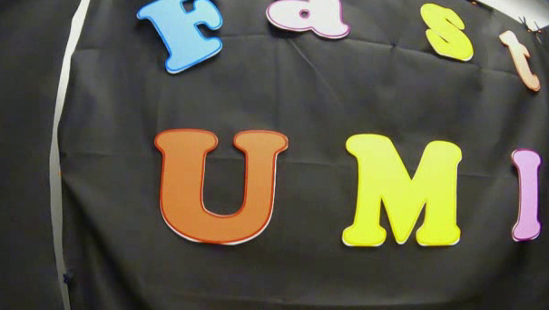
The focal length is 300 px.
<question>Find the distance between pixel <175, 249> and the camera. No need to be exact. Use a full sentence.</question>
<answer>The camera sees pixel <175, 249> at a depth of 609 mm.</answer>
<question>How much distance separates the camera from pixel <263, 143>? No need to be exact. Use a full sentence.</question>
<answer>In this image, the depth of pixel <263, 143> is roughly 656 mm.</answer>
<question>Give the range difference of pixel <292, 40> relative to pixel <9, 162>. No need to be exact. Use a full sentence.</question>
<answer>The depth gap between pixel <9, 162> and the farther pixel <292, 40> is 226 mm.</answer>
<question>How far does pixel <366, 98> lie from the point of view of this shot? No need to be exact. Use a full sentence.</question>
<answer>The distance from the camera to pixel <366, 98> is 683 mm.</answer>
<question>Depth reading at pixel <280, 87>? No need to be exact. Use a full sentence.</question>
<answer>The estimated depth of pixel <280, 87> from the camera is 685 mm.</answer>
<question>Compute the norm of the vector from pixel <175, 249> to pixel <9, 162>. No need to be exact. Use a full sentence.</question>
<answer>Taking depth into account, pixel <175, 249> and pixel <9, 162> are 488 mm apart.</answer>
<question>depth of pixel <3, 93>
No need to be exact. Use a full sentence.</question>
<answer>From where the picture was taken, pixel <3, 93> is about 456 mm away.</answer>
